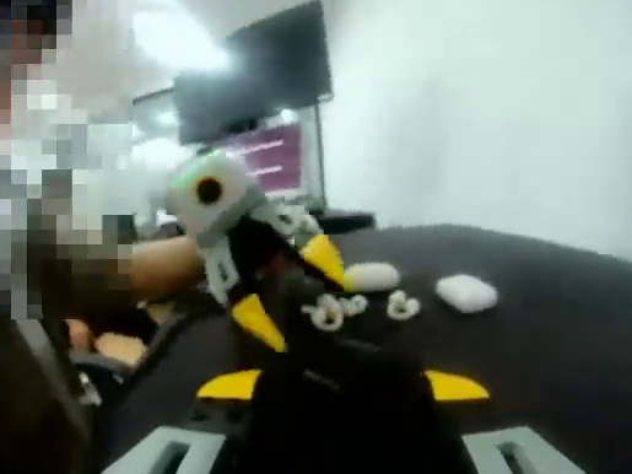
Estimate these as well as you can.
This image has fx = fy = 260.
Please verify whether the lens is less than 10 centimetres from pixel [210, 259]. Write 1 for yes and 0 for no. 0
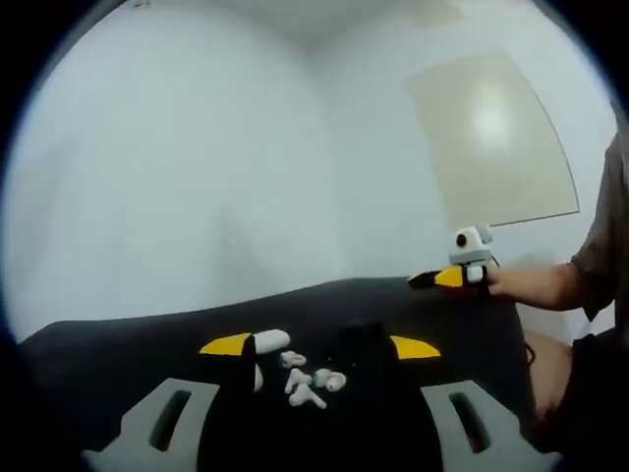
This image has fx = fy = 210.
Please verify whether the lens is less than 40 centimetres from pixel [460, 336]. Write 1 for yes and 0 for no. 1
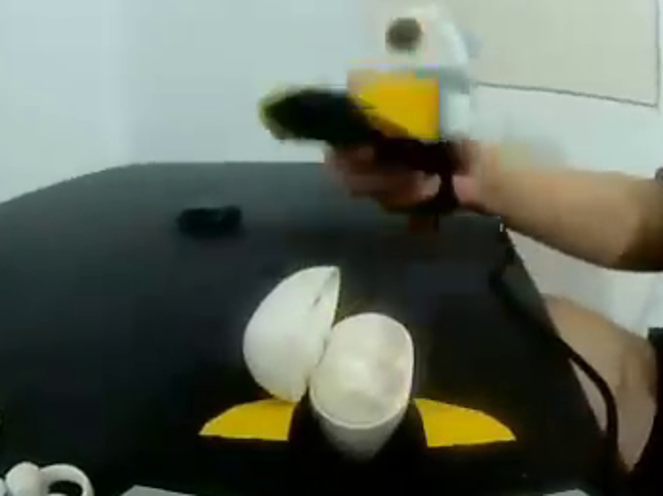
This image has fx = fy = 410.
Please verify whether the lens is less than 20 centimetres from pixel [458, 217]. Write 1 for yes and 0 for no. 0
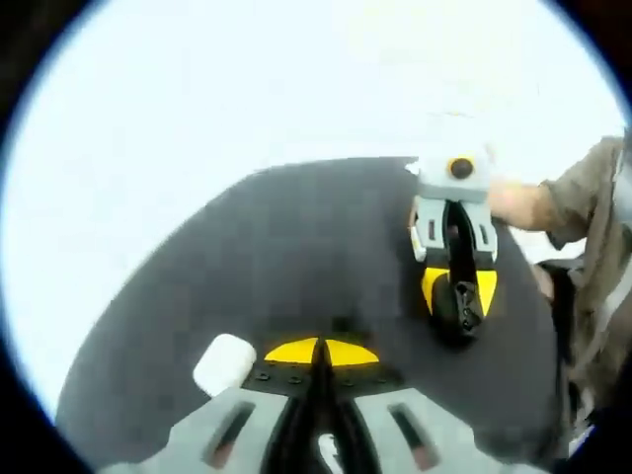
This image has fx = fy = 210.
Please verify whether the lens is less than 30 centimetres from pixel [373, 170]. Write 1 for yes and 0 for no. 0
